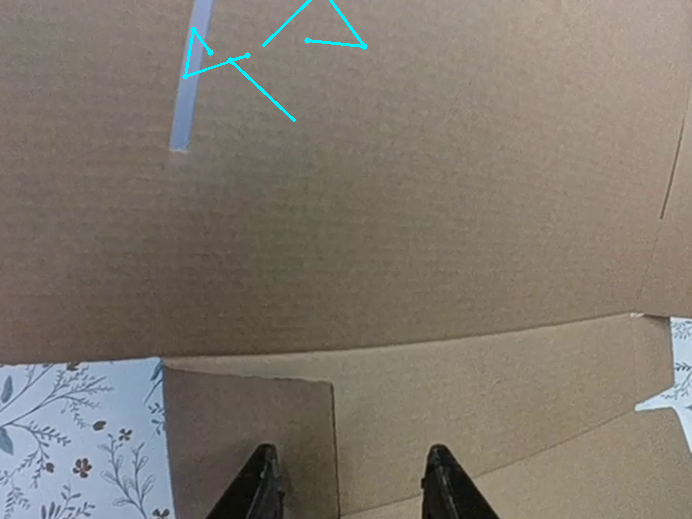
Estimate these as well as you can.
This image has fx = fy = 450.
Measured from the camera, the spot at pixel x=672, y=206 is 21.0 centimeters away.
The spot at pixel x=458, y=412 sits 16.9 centimeters from the camera.
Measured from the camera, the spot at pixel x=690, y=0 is 16.8 centimeters away.
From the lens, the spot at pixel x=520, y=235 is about 15.9 centimeters away.
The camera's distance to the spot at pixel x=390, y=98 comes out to 11.5 centimeters.
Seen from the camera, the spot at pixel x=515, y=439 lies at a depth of 18.9 centimeters.
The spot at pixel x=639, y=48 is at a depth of 16.0 centimeters.
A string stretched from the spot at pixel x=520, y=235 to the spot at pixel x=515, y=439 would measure 9.7 centimeters.
